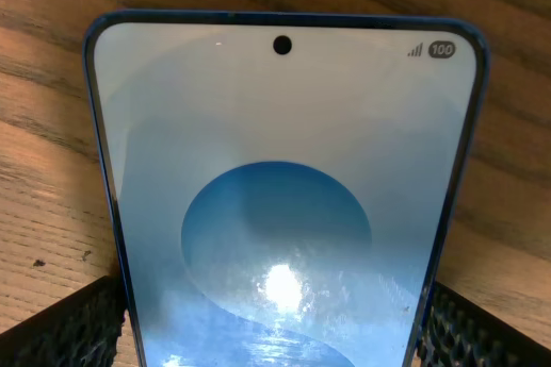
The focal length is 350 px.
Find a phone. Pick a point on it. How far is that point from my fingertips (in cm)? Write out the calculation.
Where the fingertips would meet: pixel (268, 298), depth: about 9.5 cm
Phone: pixel (285, 120), depth: about 6.6 cm
Ahead = object depth - fingertip depth = 6.6 - 9.5 = -2.9 cm
Right of the fingertips: about 0.3 cm
Down from the fingertips: about -4.4 cm
Distance = sqrt(ahead^2 + right^2 + down^2) = sqrt((-2.9)^2 + 0.3^2 + (-4.4)^2) = 5.3 cm
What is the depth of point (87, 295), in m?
0.083
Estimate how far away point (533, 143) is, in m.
0.078
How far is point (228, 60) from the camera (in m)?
0.062
